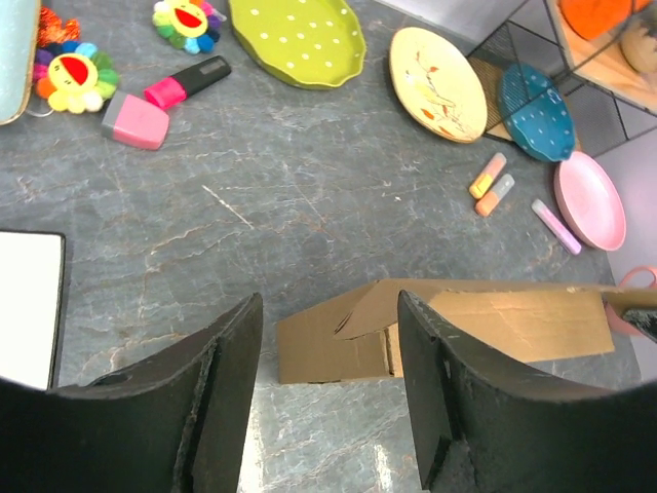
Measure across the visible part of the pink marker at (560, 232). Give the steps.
Real span ~ 12.0 cm
Opposite edges: (533, 202), (579, 253)
Apparent span = sqrt((579 - 533)**2 + (253 - 202)**2) = 69 px
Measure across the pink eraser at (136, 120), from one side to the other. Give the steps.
Real span ~ 4.5 cm
Opposite edges: (127, 144), (144, 101)
Apparent span = sqrt((144 - 127)**2 + (144 - 101)**2) = 46 px
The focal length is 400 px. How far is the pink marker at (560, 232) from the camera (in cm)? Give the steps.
Depth = focal length * real span / apparent span = 400 * 12.0 / 69 = 69.6 cm
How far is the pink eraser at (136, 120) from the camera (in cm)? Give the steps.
Depth = focal length * real span / apparent span = 400 * 4.5 / 46 = 39.1 cm
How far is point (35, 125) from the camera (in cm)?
35.2
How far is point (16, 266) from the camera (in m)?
0.301
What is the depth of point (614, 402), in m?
0.039
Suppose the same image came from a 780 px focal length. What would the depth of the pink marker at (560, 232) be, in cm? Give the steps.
Depth = focal length * real span / apparent span = 780 * 12.0 / 69 = 135.7 cm
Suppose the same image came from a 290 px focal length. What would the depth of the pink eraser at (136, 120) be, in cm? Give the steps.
Depth = focal length * real span / apparent span = 290 * 4.5 / 46 = 28.4 cm
